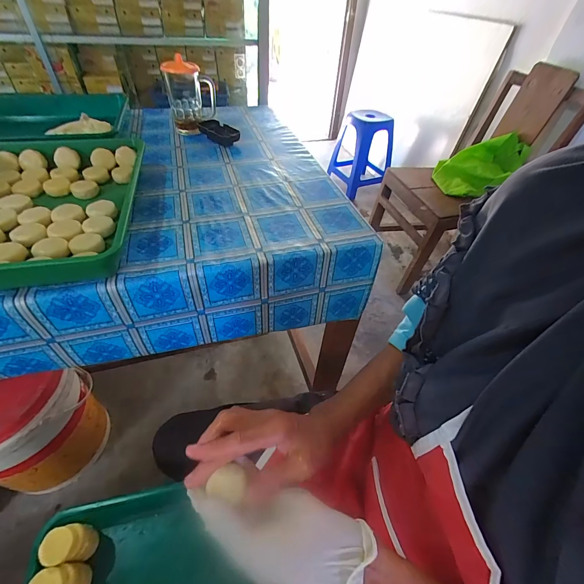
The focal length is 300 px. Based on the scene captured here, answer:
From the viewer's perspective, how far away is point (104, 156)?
54.5cm

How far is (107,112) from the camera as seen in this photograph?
78.0cm

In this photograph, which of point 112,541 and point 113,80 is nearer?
point 112,541

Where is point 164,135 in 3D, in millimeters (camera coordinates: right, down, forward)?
(-296, -362, 701)

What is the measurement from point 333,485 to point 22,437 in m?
0.658

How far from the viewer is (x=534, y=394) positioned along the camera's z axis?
0.174 m

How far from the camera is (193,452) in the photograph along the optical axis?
0.921 ft

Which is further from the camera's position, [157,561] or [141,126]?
[141,126]

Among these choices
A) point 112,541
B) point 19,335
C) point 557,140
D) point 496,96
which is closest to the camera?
point 19,335

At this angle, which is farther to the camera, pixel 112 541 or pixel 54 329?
pixel 112 541

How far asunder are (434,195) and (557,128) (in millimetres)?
424

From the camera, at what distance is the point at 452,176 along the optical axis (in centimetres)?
125.2

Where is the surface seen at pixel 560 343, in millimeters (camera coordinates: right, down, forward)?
(145, 28, 164)

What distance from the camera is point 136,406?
102.2 centimetres

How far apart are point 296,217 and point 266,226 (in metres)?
0.052

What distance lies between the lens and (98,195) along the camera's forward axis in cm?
50.3

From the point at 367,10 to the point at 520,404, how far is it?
2123mm

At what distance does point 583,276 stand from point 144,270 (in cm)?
41.3

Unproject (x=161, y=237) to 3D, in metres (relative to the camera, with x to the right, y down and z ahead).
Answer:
(-0.190, -0.079, 0.441)

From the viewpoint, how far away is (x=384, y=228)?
1.575m

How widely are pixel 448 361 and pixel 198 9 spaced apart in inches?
71.28

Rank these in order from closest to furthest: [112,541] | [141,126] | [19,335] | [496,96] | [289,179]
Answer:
[19,335]
[112,541]
[289,179]
[141,126]
[496,96]

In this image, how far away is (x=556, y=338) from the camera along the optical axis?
16.6 cm
